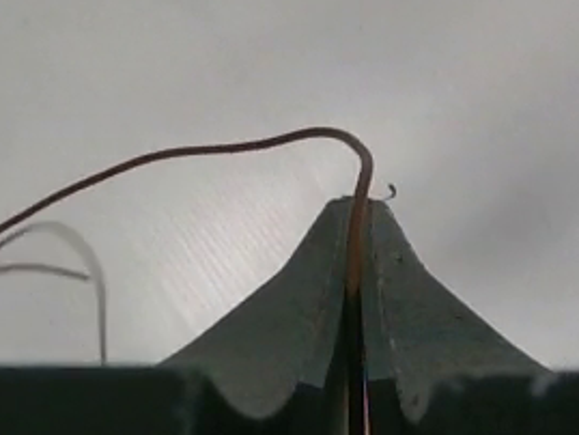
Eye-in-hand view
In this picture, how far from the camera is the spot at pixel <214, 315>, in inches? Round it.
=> 20 in
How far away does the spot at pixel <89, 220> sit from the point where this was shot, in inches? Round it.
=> 20 in
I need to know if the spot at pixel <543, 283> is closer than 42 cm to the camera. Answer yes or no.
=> No
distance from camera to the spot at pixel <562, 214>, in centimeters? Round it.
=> 55 cm
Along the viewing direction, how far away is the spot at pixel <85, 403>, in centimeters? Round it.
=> 3 cm
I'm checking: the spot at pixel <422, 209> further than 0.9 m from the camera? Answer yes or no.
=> No
